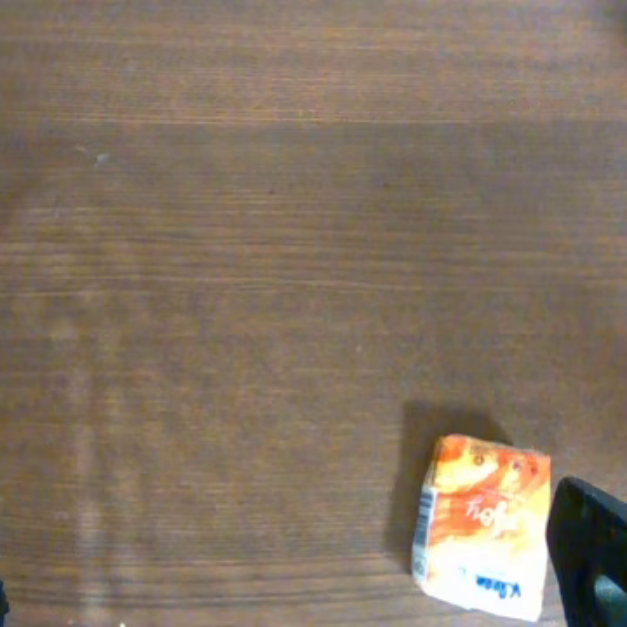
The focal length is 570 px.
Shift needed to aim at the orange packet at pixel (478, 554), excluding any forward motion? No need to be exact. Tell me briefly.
You'd go 0.10m to the right and 0.15m down.

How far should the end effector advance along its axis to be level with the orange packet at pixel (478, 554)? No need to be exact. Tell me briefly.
0.12m along the approach axis.

